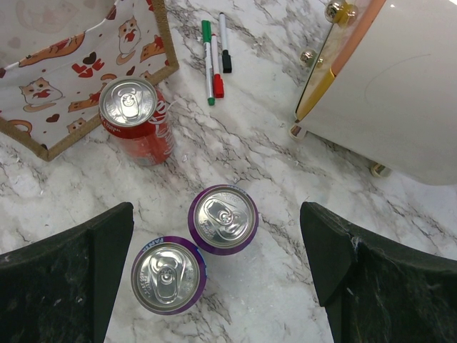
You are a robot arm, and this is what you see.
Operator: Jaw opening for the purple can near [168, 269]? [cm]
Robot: About 6.0 centimeters, judging by the image.
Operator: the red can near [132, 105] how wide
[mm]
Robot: Around 59 millimeters across.
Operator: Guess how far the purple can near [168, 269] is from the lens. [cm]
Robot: It's 22.9 centimeters away.
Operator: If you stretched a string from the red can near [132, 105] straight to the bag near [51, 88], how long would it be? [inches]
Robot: 3.4 inches or so.
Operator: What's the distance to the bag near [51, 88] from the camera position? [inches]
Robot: 10.8 inches or so.
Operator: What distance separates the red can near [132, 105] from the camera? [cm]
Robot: The depth is 26.5 centimeters.
